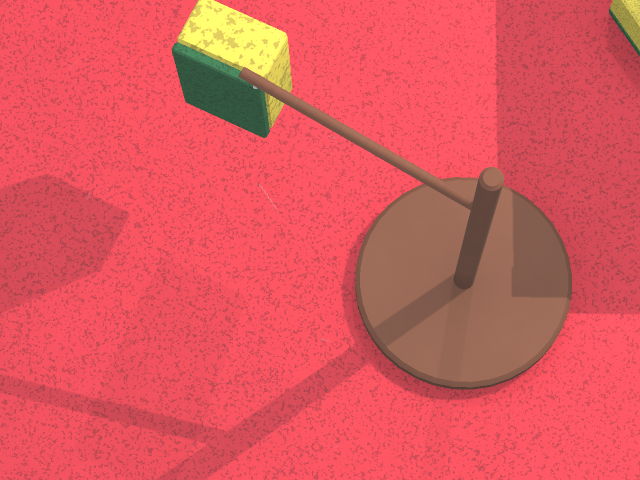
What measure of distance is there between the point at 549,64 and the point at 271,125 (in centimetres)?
23.3

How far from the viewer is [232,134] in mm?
1167

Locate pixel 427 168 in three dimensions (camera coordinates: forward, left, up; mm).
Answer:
(1159, -71, 47)

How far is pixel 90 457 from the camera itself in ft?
3.643

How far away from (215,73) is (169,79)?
20.9 centimetres

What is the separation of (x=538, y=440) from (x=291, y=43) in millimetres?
314

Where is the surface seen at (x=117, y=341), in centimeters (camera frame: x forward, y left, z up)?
(113.0, 13.1, -6.6)

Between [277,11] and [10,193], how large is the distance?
0.218 m

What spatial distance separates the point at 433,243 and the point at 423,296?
36 mm

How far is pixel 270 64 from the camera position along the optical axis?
96.9 cm

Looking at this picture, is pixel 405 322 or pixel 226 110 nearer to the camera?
pixel 226 110

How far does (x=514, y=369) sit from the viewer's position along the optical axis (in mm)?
1108

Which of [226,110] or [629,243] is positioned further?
[629,243]

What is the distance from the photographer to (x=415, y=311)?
111.9 cm

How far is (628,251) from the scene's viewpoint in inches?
44.98

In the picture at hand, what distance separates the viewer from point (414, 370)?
111.0 centimetres

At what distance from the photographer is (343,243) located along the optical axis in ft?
3.760

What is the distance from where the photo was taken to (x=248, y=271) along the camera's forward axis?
114.2 centimetres

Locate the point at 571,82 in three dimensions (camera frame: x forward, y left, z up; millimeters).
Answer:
(1174, -169, 106)

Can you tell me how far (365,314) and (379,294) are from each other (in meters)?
0.016

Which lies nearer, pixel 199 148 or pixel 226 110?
pixel 226 110
